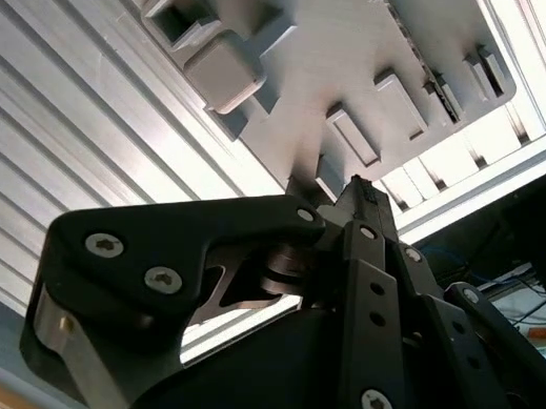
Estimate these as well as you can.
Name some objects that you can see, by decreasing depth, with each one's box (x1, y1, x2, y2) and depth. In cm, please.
1. grey plastic block: [316, 156, 345, 202]; 34.7 cm
2. grey plastic block: [327, 103, 380, 167]; 34.2 cm
3. grey plastic block: [375, 71, 428, 140]; 32.5 cm
4. grey plastic block: [464, 55, 498, 101]; 31.4 cm
5. grey plastic block: [438, 76, 465, 120]; 30.4 cm
6. grey plastic block: [247, 13, 297, 58]; 30.2 cm
7. grey plastic block: [478, 46, 505, 97]; 29.3 cm
8. grey plastic block: [184, 30, 266, 114]; 19.2 cm

